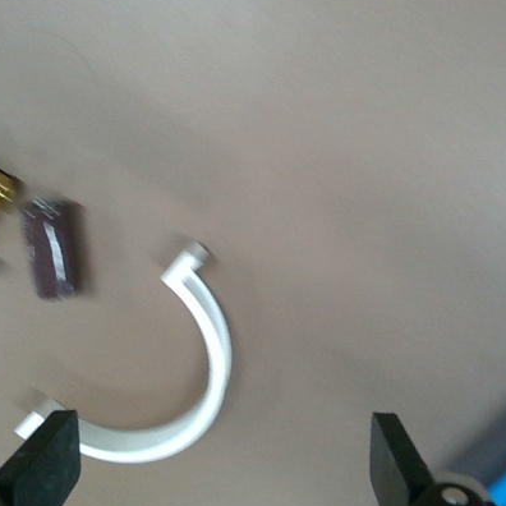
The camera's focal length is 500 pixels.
If the robot turned its wrist camera as little as possible so that the dark capacitor ended up dead centre, would it turn left or right?
Left

If something struck the dark capacitor on its left as seen in the photo, would the dark capacitor move toward the edge or the middle of the frame?
The middle

